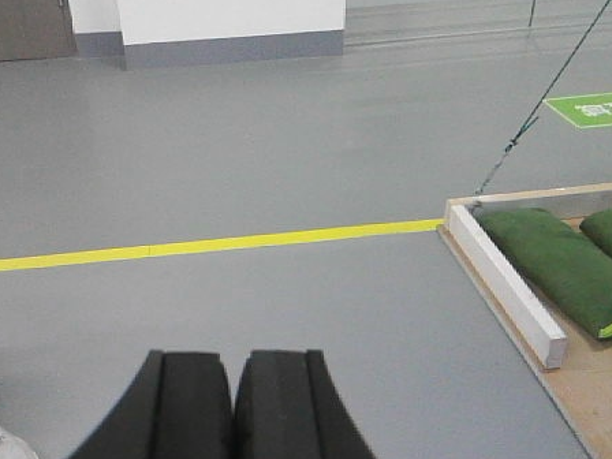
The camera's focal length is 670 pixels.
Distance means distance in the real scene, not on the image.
Question: I'm wondering how far the spot at pixel 496,347 is from the spot at pixel 146,190. Round it.
Answer: around 1.1m

Question: I'm wondering how far the spot at pixel 444,339 is from the spot at pixel 193,21. Round it.
Answer: around 1.9m

Question: I'm wondering how far the spot at pixel 220,443 is from the spot at pixel 552,424. Round it.
Answer: around 1.3m

